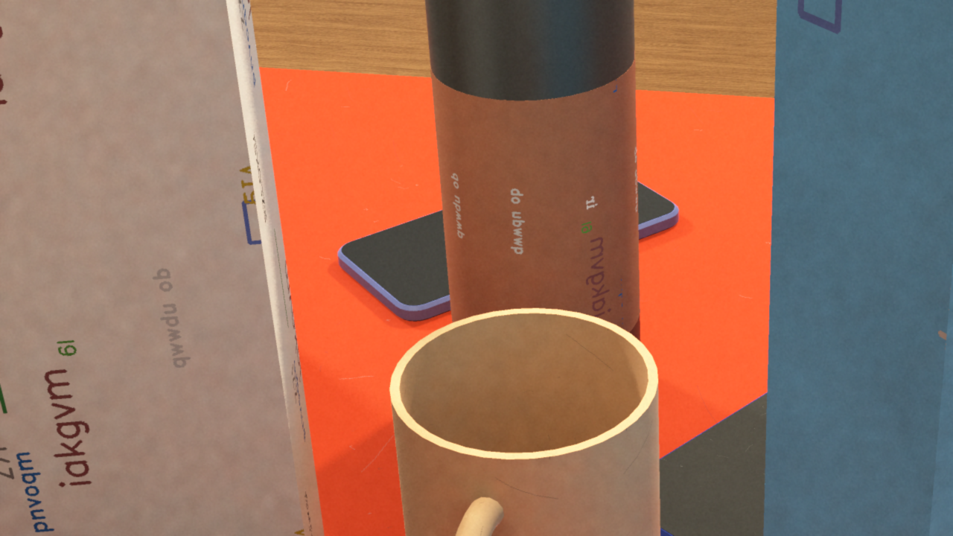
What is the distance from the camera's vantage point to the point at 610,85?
609 millimetres

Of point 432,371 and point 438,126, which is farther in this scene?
point 438,126

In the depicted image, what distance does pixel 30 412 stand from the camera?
516 mm

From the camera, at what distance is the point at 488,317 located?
0.56 meters

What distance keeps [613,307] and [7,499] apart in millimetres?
240

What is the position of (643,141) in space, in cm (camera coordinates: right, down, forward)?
(8.9, -6.7, 90.4)

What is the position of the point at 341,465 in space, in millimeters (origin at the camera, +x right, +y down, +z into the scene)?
(-53, 78, 673)

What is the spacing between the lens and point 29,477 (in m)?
0.53

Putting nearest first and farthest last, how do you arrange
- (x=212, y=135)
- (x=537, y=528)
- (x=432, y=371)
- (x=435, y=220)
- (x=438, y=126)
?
1. (x=212, y=135)
2. (x=537, y=528)
3. (x=432, y=371)
4. (x=438, y=126)
5. (x=435, y=220)

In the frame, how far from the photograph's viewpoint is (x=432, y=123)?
941mm

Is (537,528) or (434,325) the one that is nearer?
(537,528)

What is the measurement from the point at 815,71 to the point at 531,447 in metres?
0.27

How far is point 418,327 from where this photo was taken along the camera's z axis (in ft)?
2.49

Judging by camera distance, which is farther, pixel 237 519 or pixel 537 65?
pixel 537 65

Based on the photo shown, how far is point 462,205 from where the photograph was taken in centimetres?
63.6

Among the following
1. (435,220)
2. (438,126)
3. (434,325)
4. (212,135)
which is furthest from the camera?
(435,220)

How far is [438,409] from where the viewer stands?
0.57 metres

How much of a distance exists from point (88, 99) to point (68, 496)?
137 mm

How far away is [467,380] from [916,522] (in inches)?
8.89

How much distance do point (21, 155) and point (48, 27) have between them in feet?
0.13

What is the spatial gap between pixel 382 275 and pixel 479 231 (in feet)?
0.51

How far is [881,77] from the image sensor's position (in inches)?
13.21

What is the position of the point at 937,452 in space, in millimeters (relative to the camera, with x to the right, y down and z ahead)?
(97, 39, 358)
